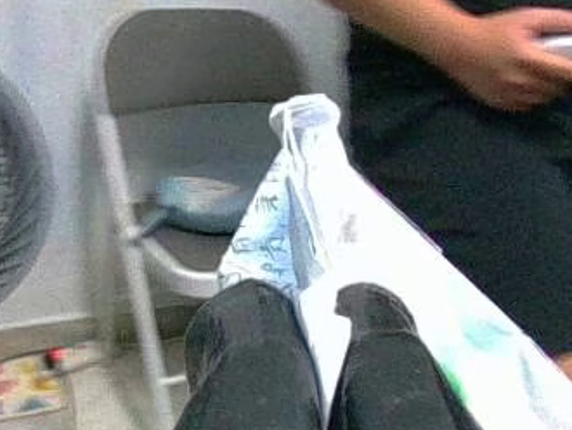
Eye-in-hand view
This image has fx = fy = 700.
The spot at x=382, y=6 sits deeper in the scene than the spot at x=475, y=429, by 688 mm.
Measured from the camera, the closer of the spot at x=517, y=44 and the spot at x=6, y=238 is the spot at x=6, y=238.
Checking the spot at x=496, y=316 against the spot at x=352, y=371, the one with less depth is the spot at x=352, y=371.
The spot at x=139, y=184 lies at roughly 1235 mm from the camera.
Taking depth into account, the spot at x=517, y=44 and the spot at x=352, y=371 are 687 mm apart.
